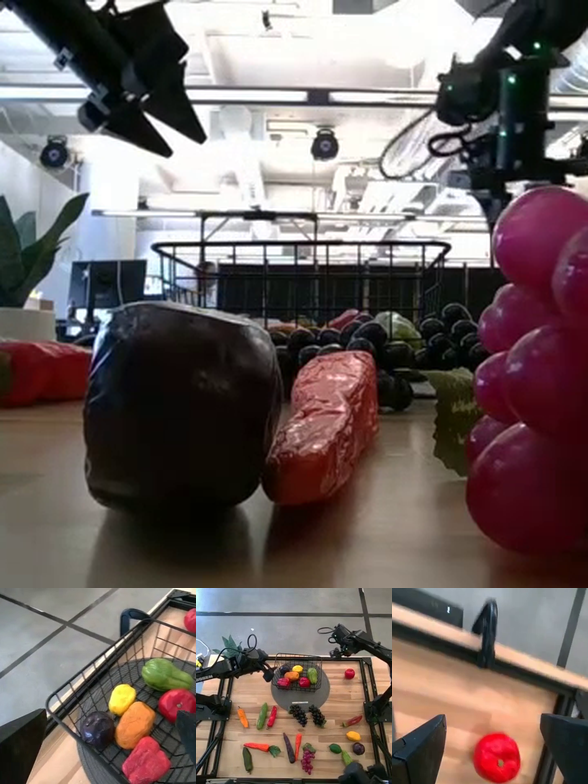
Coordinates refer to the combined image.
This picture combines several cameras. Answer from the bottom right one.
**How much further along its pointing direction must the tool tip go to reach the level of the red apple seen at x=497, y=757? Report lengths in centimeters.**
9.1 cm.

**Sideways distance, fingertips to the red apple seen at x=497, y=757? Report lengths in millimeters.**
14 mm right.

